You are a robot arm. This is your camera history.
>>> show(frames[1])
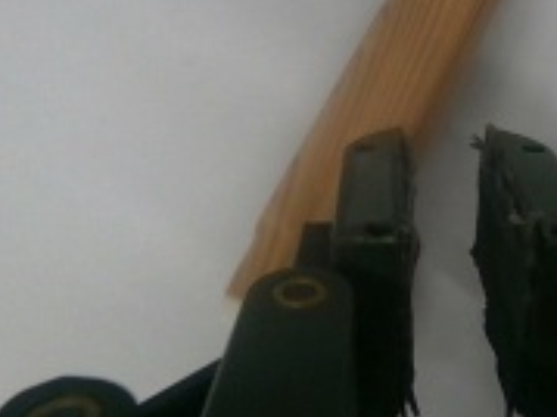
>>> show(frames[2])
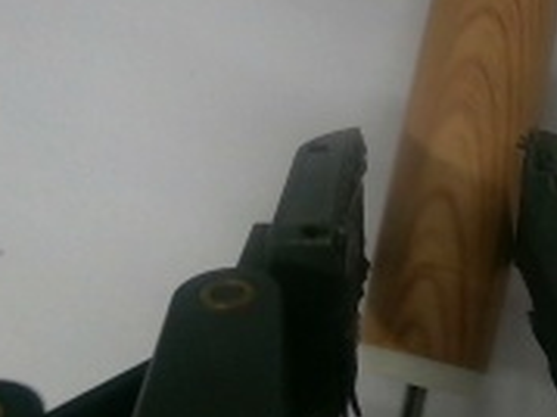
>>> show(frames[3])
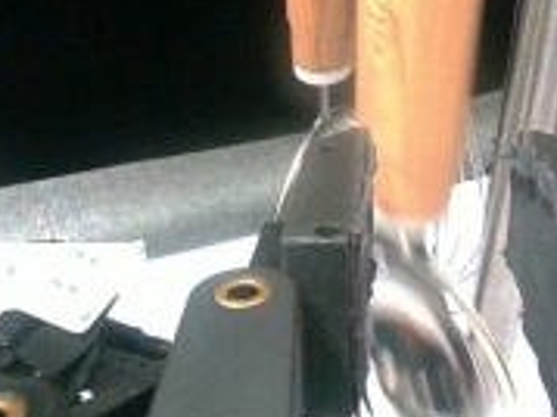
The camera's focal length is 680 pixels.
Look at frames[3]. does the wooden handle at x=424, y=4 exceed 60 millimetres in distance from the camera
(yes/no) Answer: Yes
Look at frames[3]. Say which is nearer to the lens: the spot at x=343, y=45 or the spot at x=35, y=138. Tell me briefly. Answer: It looks like the spot at x=343, y=45 is nearer.
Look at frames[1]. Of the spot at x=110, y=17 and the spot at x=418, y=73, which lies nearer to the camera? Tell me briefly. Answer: The spot at x=418, y=73 is nearer.
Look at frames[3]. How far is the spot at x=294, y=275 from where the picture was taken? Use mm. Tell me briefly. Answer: Roughly 76 millimetres from the viewpoint.
